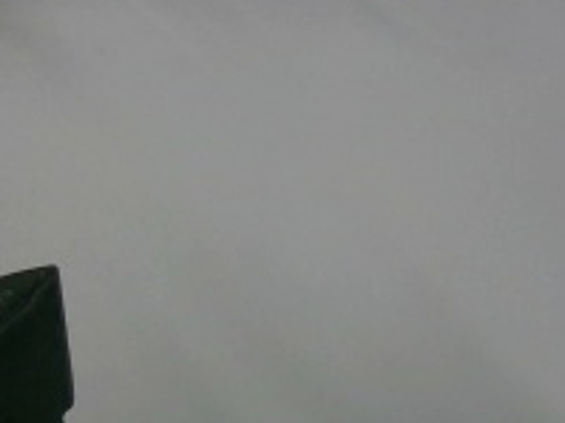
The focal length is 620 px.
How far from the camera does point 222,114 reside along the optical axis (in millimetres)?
263

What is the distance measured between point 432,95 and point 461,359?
0.442 ft

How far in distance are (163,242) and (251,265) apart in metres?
0.032

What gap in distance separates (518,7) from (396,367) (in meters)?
0.240

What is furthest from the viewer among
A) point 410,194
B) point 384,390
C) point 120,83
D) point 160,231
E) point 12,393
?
point 120,83

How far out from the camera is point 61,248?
0.212 metres

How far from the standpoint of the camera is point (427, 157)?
25.5cm

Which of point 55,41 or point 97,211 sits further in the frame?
point 55,41

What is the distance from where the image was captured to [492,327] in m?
0.202

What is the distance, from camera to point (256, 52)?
0.965 feet

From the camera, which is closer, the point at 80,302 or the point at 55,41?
the point at 80,302

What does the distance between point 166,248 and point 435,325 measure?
0.095m

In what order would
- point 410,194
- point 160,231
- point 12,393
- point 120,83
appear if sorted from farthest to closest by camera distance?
point 120,83
point 410,194
point 160,231
point 12,393

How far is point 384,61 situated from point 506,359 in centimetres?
15.9

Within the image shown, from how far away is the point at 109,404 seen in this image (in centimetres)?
17.6

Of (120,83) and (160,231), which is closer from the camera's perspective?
(160,231)

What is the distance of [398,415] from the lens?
0.588 ft

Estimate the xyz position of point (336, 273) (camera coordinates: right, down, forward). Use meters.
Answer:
(0.019, 0.022, 0.212)

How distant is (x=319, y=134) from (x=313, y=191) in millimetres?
33

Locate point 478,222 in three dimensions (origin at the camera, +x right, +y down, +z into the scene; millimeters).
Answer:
(75, 4, 233)

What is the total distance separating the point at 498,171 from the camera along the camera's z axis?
252 mm

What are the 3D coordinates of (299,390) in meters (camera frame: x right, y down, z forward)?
(0.005, 0.054, 0.183)

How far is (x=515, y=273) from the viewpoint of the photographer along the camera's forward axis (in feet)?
0.714
